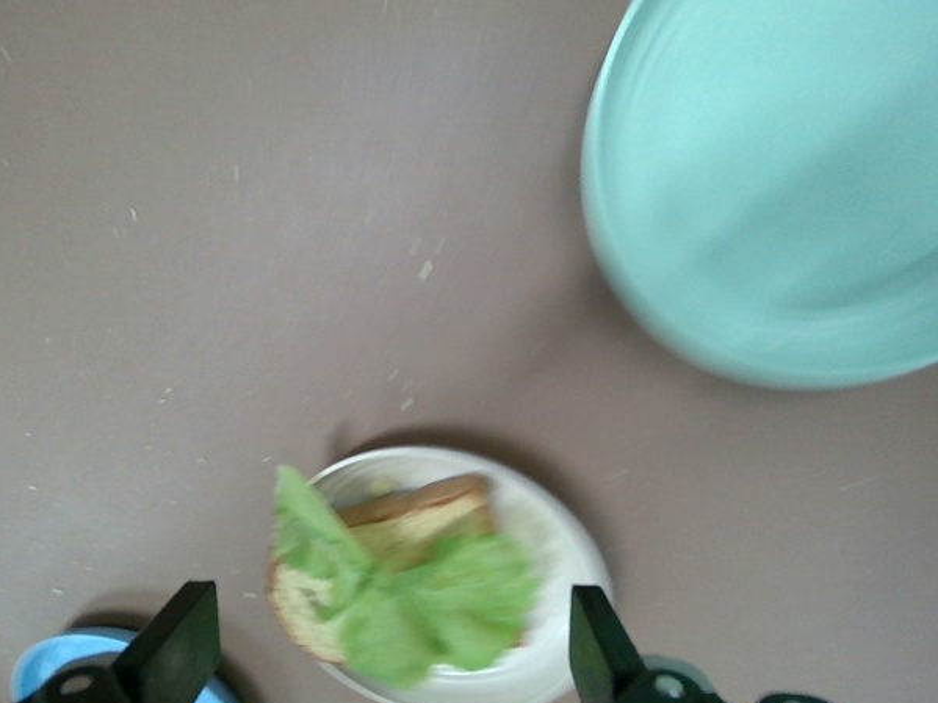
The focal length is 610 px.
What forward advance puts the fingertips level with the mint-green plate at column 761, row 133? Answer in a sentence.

The remaining forward travel before the fingers are even with the mint-green plate at column 761, row 133 is 10.5 centimeters.

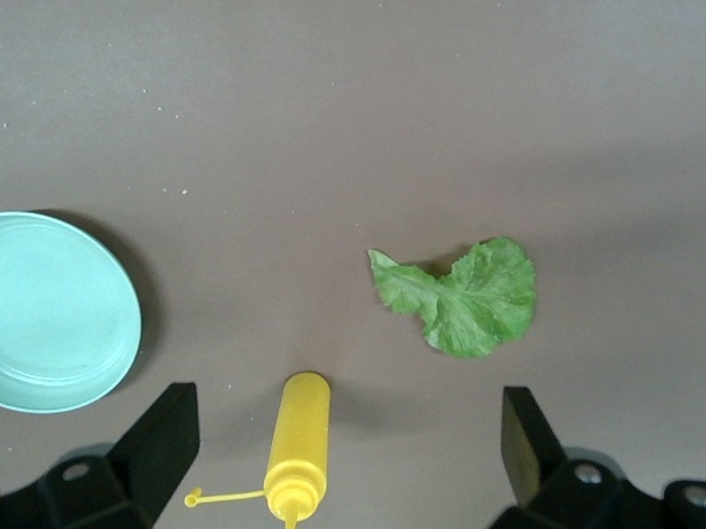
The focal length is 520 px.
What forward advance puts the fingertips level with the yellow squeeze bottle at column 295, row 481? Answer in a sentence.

The remaining forward travel before the fingers are even with the yellow squeeze bottle at column 295, row 481 is 20.2 centimeters.

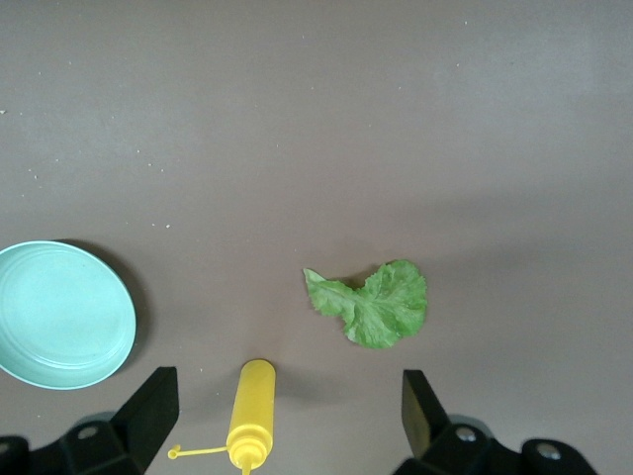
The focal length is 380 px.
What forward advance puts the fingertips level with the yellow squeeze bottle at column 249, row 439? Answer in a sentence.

The remaining forward travel before the fingers are even with the yellow squeeze bottle at column 249, row 439 is 20.3 centimeters.

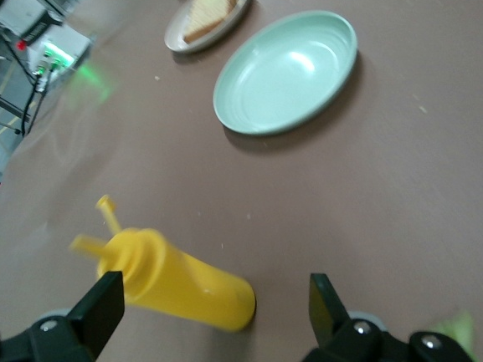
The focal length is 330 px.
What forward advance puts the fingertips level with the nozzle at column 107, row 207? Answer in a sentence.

The remaining forward travel before the fingers are even with the nozzle at column 107, row 207 is 5.6 centimeters.

